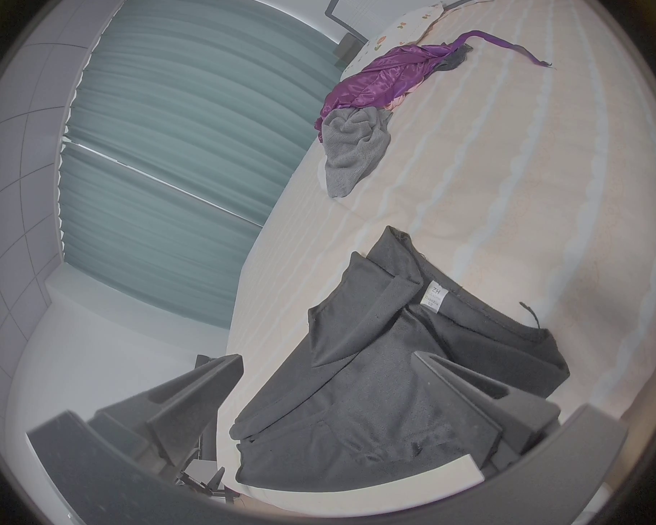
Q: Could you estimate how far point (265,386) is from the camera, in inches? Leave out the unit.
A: 13.7
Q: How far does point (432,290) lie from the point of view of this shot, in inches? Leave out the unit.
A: 6.2
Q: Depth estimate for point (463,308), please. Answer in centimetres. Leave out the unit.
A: 13.0
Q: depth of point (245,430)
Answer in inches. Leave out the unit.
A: 13.0
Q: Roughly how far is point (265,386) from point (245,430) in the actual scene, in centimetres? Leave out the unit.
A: 14.9
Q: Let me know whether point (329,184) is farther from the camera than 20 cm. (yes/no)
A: Yes.
